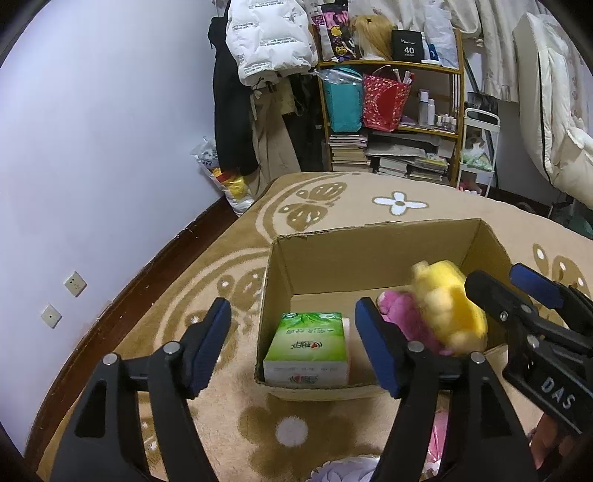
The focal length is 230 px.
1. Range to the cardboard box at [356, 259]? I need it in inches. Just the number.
9.6
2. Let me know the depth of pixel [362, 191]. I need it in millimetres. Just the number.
480
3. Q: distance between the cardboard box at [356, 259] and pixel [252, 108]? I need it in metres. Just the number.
0.931
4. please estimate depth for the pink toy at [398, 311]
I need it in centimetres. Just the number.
21.9
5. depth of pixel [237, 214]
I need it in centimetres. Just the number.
127.2
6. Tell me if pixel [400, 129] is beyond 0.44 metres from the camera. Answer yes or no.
Yes
